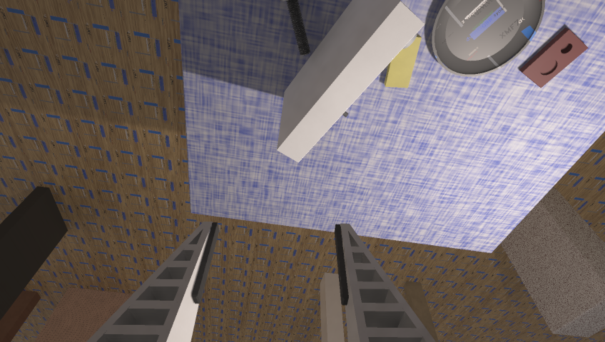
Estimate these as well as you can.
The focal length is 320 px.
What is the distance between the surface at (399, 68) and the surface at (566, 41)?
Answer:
About 22 cm
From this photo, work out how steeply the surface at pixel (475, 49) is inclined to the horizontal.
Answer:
About 0 deg
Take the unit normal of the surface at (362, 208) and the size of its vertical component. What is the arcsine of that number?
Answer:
About 90 deg
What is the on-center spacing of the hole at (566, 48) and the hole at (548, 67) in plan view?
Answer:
About 3 cm
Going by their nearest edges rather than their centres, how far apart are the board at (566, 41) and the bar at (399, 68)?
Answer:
About 16 cm
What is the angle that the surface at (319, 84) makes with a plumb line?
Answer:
About 0 deg
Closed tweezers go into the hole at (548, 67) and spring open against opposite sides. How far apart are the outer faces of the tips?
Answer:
About 2 cm
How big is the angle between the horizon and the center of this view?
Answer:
About 51 deg
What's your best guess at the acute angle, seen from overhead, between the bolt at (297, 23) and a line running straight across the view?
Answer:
About 76 deg
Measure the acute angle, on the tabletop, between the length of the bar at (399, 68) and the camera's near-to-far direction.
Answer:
About 1 deg
